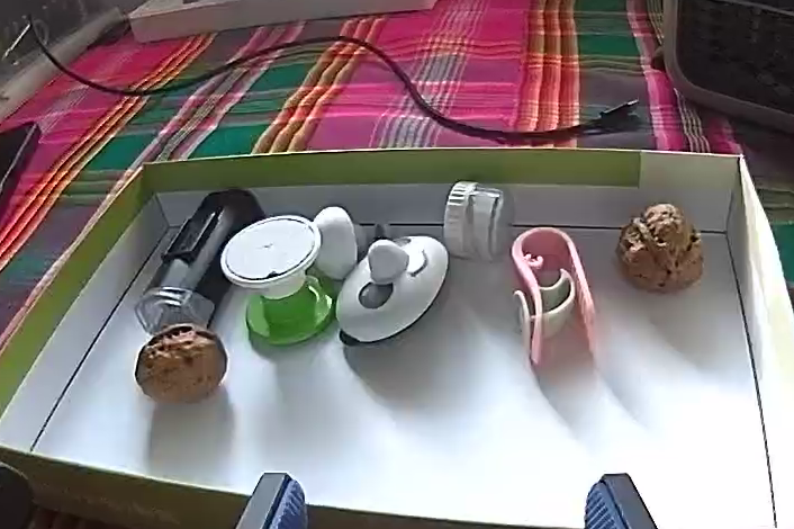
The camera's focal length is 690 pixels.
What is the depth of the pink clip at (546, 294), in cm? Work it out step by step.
Physical size: about 2.3 cm
Edges: (517, 300), (590, 286)
Apparent size = sqrt((590 - 517)^2 + (300 - 286)^2) = 74 px
Depth = focal length * physical size / apparent size = 690 * 2.3 / 74 = 21.4 cm
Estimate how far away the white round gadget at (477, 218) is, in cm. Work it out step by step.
Physical size: about 2.6 cm
Edges: (473, 259), (482, 184)
Apparent size = sqrt((482 - 473)^2 + (259 - 184)^2) = 76 px
Depth = focal length * physical size / apparent size = 690 * 2.6 / 76 = 23.6 cm
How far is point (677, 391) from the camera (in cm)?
19.9
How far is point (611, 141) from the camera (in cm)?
29.8
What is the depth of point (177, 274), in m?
0.233
